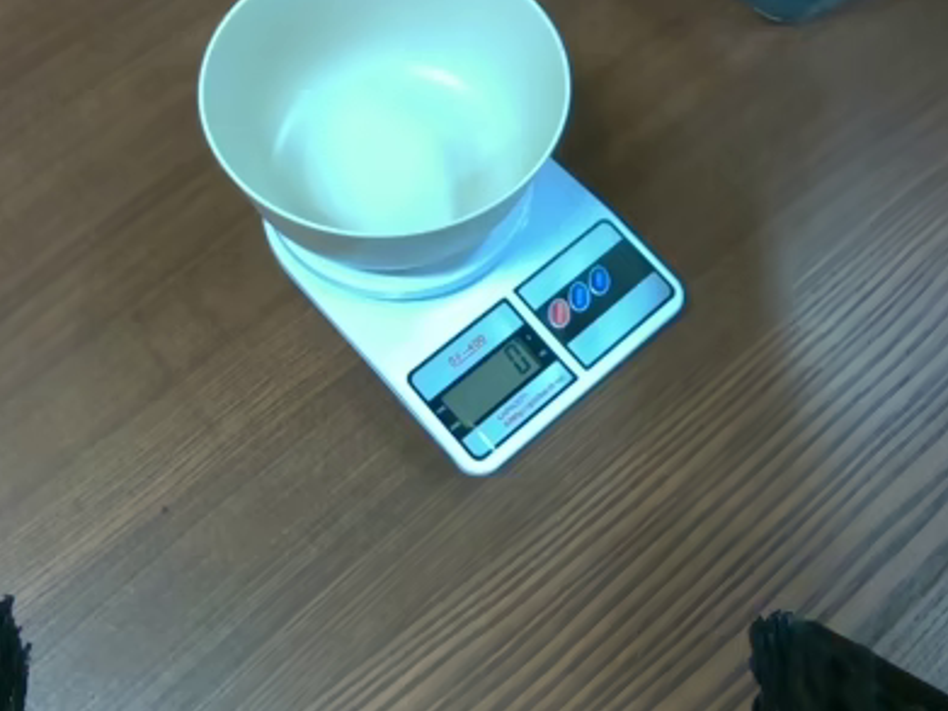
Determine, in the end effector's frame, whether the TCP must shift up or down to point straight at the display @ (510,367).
Shift down.
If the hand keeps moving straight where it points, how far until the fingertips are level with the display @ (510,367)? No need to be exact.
28cm in the pointing direction.
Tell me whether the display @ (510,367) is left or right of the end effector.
Right, no doubt.
